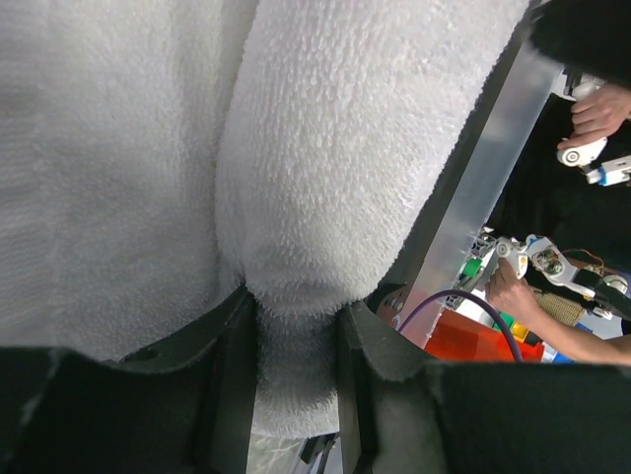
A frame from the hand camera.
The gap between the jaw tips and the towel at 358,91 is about 80 mm.
